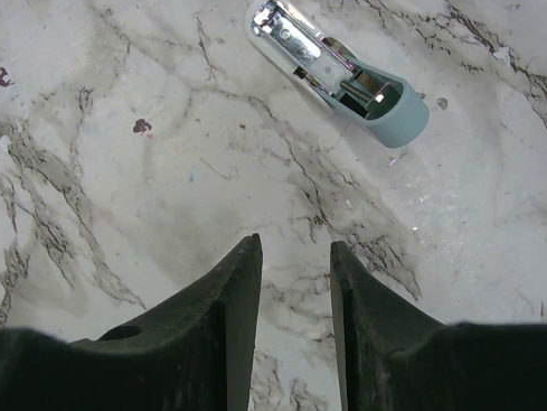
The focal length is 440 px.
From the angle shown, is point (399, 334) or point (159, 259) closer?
point (399, 334)

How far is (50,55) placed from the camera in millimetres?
237

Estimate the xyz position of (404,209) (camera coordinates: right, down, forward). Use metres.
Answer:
(0.068, 0.002, 0.222)

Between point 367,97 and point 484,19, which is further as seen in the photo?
point 484,19

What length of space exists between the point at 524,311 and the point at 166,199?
0.198 metres

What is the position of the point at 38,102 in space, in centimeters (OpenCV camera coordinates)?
(-12.4, -5.5, 24.1)

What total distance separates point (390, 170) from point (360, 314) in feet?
0.488

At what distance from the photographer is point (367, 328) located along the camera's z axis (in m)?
0.075

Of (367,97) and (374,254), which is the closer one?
(367,97)

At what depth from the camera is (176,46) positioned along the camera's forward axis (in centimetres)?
22.8

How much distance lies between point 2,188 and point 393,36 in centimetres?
22.3

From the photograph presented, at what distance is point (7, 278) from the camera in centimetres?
25.6

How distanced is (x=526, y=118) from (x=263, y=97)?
0.134 meters

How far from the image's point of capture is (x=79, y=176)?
24.3cm

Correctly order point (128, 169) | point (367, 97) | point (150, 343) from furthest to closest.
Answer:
point (128, 169)
point (367, 97)
point (150, 343)

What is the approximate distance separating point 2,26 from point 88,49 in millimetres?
48

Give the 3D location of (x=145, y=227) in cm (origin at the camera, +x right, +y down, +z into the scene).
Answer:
(-6.8, 1.2, 24.2)

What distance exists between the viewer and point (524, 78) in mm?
206

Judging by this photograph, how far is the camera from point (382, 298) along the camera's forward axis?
0.092 metres

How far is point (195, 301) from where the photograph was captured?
0.095 metres

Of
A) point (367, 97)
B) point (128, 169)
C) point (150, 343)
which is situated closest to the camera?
point (150, 343)

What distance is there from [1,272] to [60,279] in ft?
0.113

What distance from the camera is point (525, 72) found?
20.6 cm
